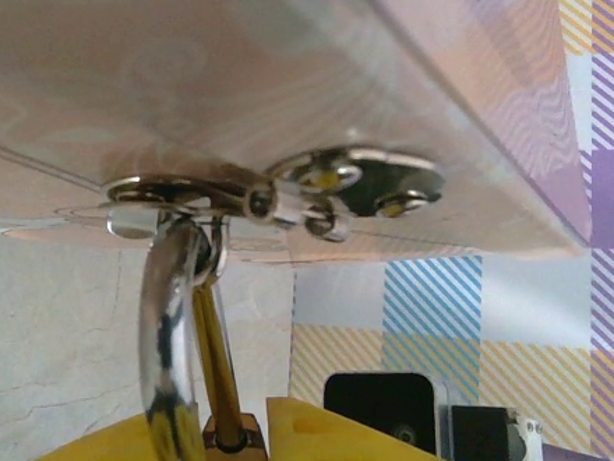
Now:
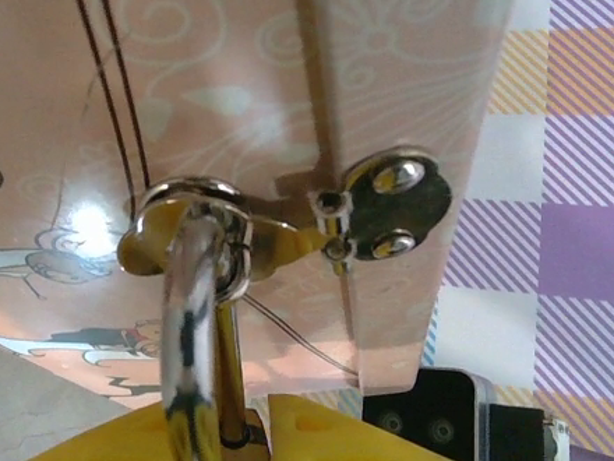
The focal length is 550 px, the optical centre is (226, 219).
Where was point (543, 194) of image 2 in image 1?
[593, 141]
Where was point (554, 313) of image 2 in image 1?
[610, 267]
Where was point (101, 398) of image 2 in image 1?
[116, 368]
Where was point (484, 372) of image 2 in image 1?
[536, 333]
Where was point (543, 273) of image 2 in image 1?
[596, 225]
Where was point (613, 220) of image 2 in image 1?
out of view
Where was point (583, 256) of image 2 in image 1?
out of view
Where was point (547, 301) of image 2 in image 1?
[602, 254]
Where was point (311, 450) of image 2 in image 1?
on the gripper
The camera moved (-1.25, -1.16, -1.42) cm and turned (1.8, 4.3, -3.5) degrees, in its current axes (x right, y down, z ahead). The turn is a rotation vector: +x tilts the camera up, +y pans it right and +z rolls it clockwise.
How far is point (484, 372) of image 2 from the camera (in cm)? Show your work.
In image 1: (536, 333)
Lens distortion: small
Without the rotation = (536, 333) rotated by (-1.8, -4.3, 3.5) degrees = (478, 363)
Shift in y = 363 - 372 = -9 px, too small to triangulate
Estimated depth: about 51.7 cm
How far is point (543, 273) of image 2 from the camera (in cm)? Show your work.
In image 1: (596, 225)
Lens distortion: small
Without the rotation = (596, 225) rotated by (-1.8, -4.3, 3.5) degrees = (538, 262)
Shift in y = 262 - 273 = -11 px
Pixels from centre = 262 - 219 = 43 px
Depth = (focal length * move down - pixels from centre * move ahead) / shift = (550 * (-1.16) - 43 * (-1.42)) / (-11) = (-638 - (-61.06)) / (-11) = -576.94 / (-11) = 52.4 cm
